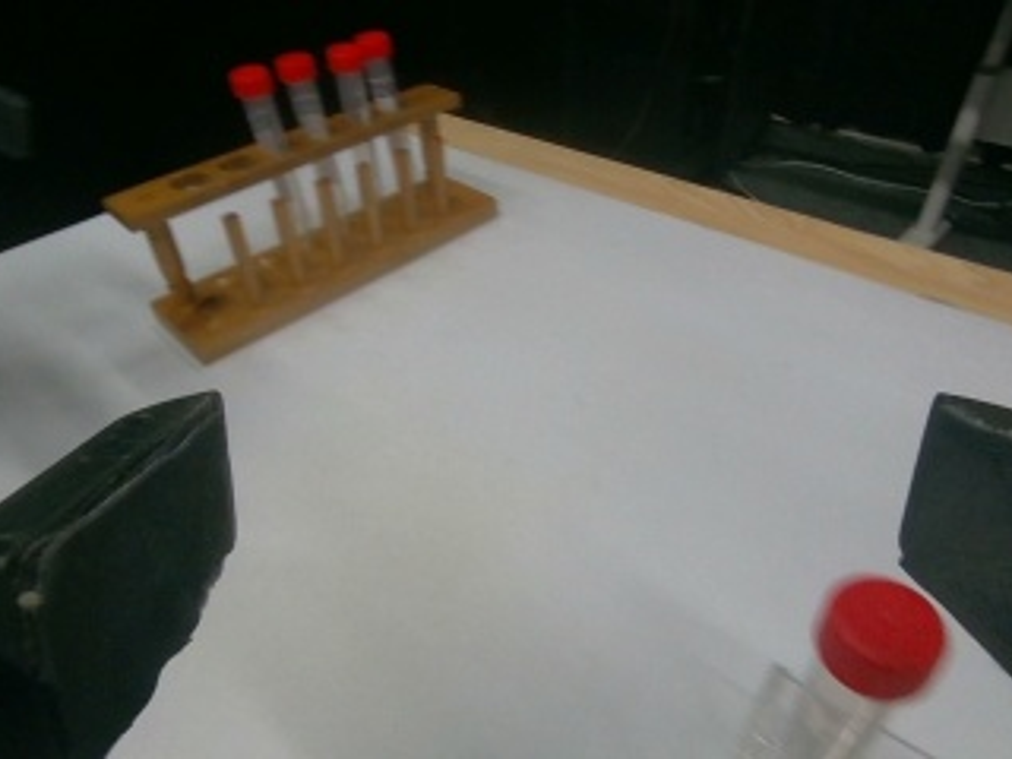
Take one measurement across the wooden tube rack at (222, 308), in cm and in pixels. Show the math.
Actual size: about 20.1 cm
Edge pixels: (163, 277), (441, 147)
Apparent size = sqrt((441 - 163)^2 + (277 - 147)^2) = 307 px
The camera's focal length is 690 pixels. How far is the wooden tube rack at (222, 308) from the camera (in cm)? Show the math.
Depth = focal length * actual size / apparent size = 690 * 20.1 / 307 = 45.2 cm
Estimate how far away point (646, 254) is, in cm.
46.7
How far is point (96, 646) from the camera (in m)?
0.06
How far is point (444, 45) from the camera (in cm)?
148.7
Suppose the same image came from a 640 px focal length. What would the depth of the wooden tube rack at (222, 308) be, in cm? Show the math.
Depth = focal length * actual size / apparent size = 640 * 20.1 / 307 = 41.9 cm
